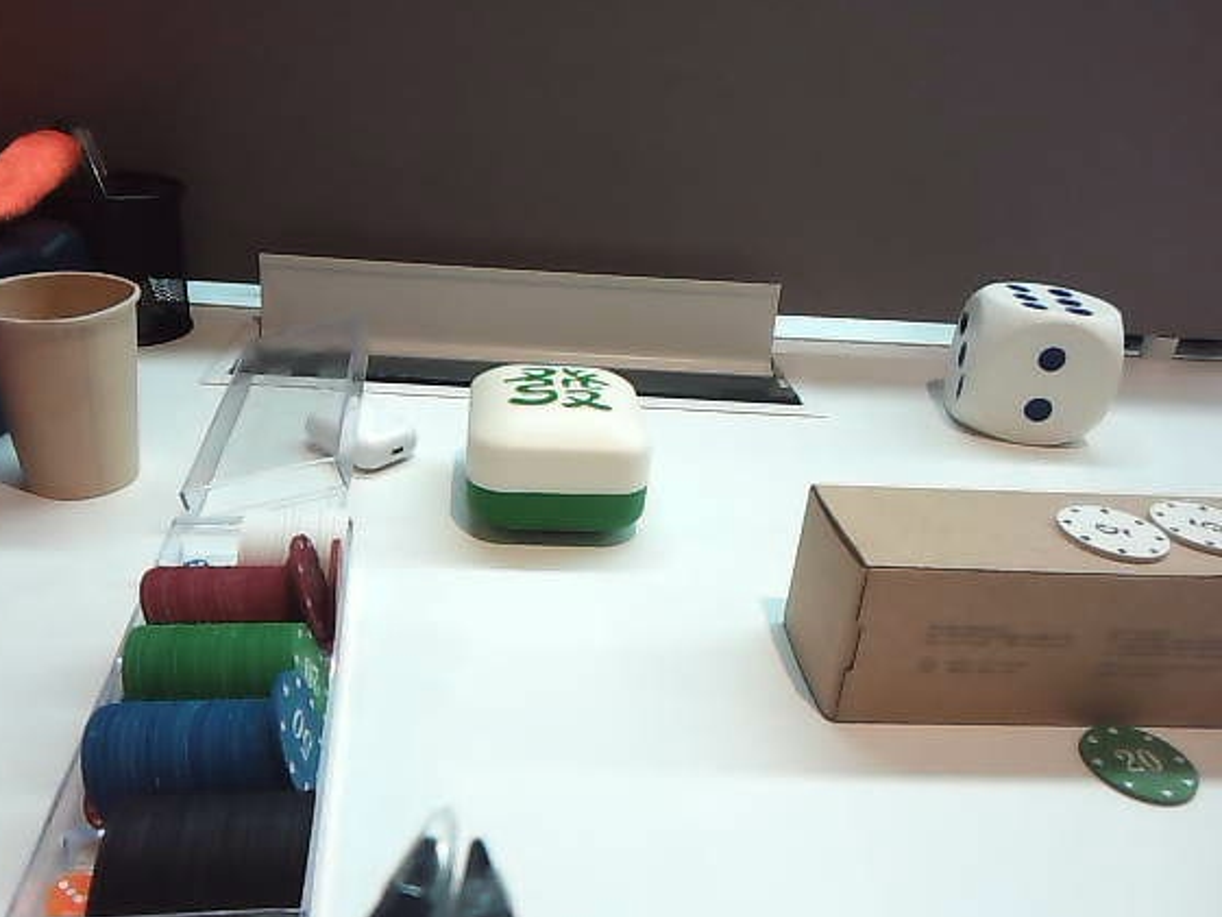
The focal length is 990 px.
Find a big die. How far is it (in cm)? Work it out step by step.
Position in the image: (1035, 349)
Edges: (1019, 443), (1050, 287)
Apparent size = sqrt((1050 - 1019)^2 + (443 - 287)^2) = 159 px
True size ≈ 10.0 cm
Depth = focal length * true size / apparent size = 990 * 10.0 / 159 = 62.3 cm
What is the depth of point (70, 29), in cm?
64.4
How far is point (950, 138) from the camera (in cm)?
68.6
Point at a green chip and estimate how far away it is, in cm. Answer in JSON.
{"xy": [1127, 759], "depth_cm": 35.6}
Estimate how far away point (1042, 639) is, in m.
0.35
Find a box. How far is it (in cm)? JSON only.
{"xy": [944, 606], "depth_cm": 34.7}
